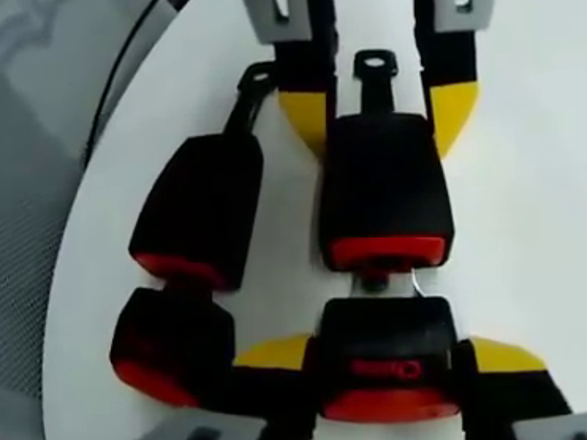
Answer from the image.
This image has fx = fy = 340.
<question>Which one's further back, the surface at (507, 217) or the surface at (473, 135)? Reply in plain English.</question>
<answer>It's the surface at (473, 135).</answer>
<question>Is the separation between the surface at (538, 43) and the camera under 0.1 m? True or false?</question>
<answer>false</answer>
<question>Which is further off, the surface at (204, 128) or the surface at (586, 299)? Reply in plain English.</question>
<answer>I think the surface at (204, 128).</answer>
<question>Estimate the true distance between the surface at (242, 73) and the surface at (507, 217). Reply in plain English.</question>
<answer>approx 0.197 m</answer>
